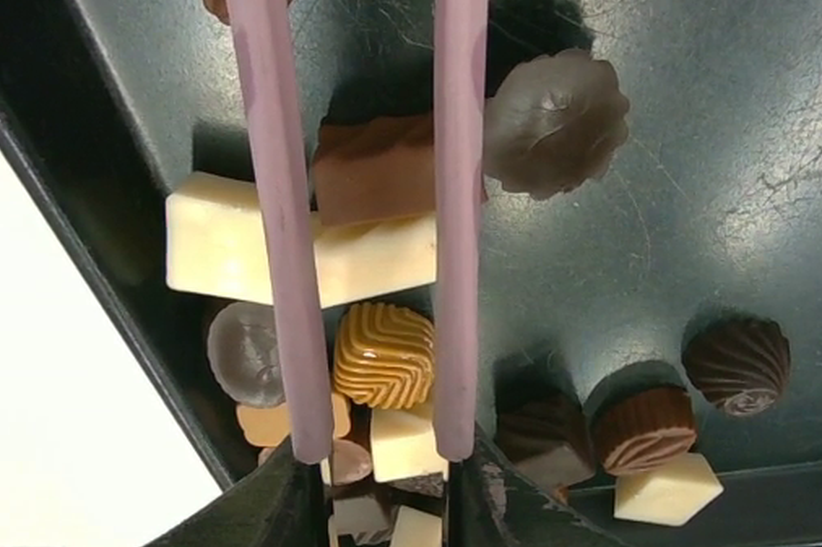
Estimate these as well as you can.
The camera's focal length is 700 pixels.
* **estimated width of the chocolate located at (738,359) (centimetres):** 2.7
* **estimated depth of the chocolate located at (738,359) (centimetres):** 19.7
